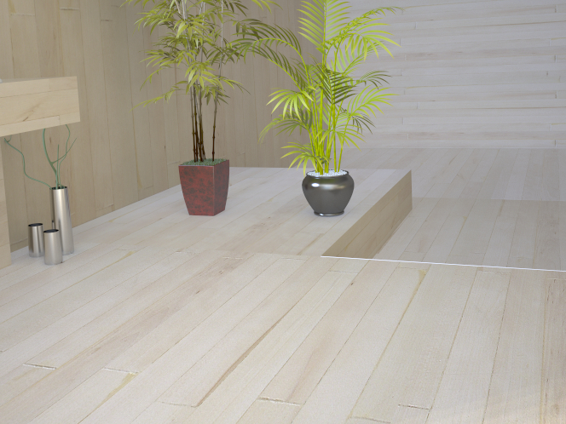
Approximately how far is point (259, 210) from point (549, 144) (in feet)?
14.3

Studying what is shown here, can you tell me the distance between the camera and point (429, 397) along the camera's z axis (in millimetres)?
1871

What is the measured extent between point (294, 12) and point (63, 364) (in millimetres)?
5299

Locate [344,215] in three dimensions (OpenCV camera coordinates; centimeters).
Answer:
(30, 2, 376)

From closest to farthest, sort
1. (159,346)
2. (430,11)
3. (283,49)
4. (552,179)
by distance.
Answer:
1. (159,346)
2. (552,179)
3. (283,49)
4. (430,11)

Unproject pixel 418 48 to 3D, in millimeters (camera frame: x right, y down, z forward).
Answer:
(1350, -1640, 7518)

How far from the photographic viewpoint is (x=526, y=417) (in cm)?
176

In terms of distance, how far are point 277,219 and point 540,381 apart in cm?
196

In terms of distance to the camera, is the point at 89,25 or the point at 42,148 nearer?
the point at 42,148

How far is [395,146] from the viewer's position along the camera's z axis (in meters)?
7.82

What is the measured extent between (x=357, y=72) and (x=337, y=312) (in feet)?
18.5

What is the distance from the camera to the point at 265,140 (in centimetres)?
625

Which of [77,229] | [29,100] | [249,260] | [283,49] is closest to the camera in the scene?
[29,100]

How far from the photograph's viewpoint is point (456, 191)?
5.52 metres

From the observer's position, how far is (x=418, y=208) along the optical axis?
5.05 meters

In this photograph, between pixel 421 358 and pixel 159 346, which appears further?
pixel 159 346

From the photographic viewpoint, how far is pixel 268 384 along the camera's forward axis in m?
1.96

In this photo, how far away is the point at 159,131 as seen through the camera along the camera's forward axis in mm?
4542

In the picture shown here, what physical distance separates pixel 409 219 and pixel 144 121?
174 centimetres

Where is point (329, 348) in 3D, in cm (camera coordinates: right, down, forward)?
(13, 38, 217)

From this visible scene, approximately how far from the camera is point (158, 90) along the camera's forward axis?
177 inches

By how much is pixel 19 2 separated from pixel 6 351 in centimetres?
174
